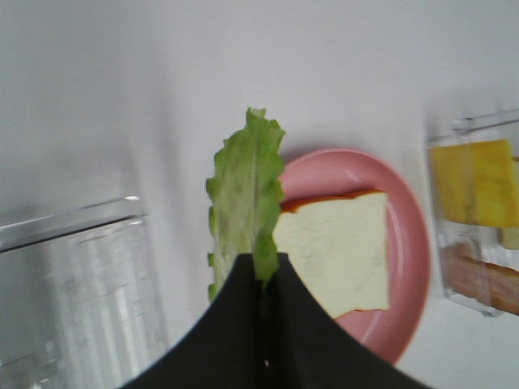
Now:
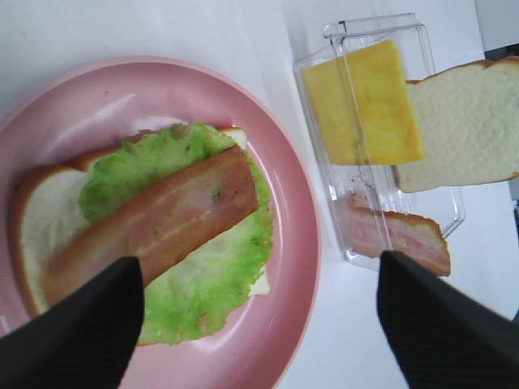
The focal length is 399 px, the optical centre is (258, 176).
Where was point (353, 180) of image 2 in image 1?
[461, 234]
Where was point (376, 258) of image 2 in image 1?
[473, 299]
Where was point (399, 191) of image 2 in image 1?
[501, 247]
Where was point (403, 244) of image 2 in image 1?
[497, 290]
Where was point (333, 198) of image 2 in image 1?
[442, 245]
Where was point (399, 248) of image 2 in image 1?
[493, 292]
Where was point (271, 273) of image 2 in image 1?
[391, 296]
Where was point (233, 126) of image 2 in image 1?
[377, 189]
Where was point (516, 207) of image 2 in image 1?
out of view
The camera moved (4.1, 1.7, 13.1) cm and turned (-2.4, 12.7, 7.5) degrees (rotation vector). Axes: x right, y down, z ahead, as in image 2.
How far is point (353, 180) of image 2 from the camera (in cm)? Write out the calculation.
Same point in image 1: (461, 234)
Lens distortion: small
Without the rotation = (461, 234) rotated by (2.4, -12.7, -7.5) degrees = (363, 194)
Disparity in y = 194 - 180 = 14 px
Pixels from centre = 194 - 176 = 18 px
Depth = (focal length * move down - pixels from centre * move ahead) / disparity = (399 * 1.7 - 18 * 13.1) / 14 = (678.3 - 235.8) / 14 = 442.5 / 14 = 31.6 cm
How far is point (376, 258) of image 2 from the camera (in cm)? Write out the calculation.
Same point in image 1: (473, 299)
Lens distortion: small
Without the rotation = (473, 299) rotated by (2.4, -12.7, -7.5) degrees = (380, 250)
Disparity in y = 250 - 258 = -8 px, too small to triangulate
Depth ≈ 31.5 cm
